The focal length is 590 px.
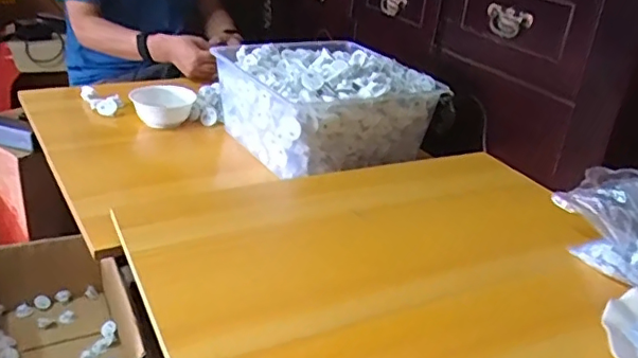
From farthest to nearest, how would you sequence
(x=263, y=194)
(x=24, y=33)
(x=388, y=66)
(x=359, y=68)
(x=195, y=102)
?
(x=24, y=33) → (x=195, y=102) → (x=388, y=66) → (x=359, y=68) → (x=263, y=194)

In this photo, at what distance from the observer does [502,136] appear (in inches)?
39.07

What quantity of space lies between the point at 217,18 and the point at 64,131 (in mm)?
844

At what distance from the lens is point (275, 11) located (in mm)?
1695

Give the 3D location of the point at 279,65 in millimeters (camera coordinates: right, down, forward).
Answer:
(-69, -197, 1026)

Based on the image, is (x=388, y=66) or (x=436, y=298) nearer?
(x=436, y=298)

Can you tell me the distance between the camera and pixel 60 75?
1717mm

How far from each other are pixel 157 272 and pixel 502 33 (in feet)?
2.078

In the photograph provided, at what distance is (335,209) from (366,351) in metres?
0.231

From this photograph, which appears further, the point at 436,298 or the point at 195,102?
the point at 195,102

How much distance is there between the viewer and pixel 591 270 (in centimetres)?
69.1

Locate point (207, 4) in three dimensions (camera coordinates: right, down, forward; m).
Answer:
(-0.332, -0.518, 1.765)

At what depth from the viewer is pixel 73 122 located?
1.074 metres

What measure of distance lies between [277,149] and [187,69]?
1.653 feet

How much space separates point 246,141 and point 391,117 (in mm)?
249

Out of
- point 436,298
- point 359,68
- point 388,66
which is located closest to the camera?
point 436,298

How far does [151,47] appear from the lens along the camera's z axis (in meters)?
1.306

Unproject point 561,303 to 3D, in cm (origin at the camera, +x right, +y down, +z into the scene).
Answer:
(25.7, 13.2, 62.9)

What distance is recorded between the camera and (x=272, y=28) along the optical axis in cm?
172.1

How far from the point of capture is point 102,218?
29.28 inches

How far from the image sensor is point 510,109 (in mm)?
952

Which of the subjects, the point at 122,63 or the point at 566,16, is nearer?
the point at 566,16

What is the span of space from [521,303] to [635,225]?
0.190 metres
